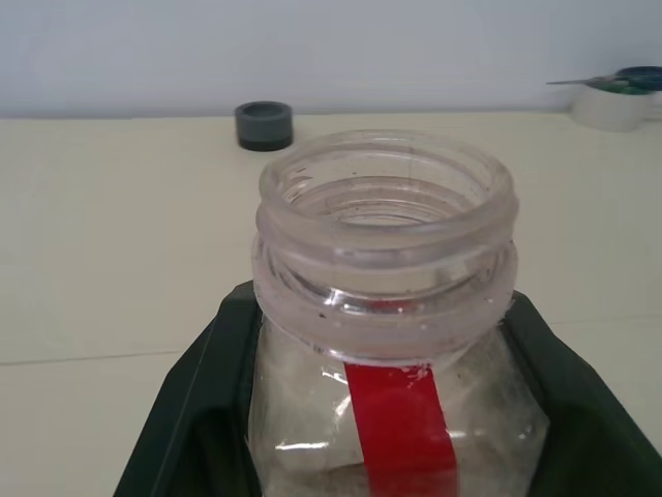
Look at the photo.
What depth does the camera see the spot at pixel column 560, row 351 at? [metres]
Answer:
It's roughly 0.069 meters from the lens.
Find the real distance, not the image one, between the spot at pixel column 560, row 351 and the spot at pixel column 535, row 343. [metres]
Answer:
Roughly 0.004 meters in a straight line.
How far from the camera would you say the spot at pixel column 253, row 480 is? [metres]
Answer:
Roughly 0.065 meters.
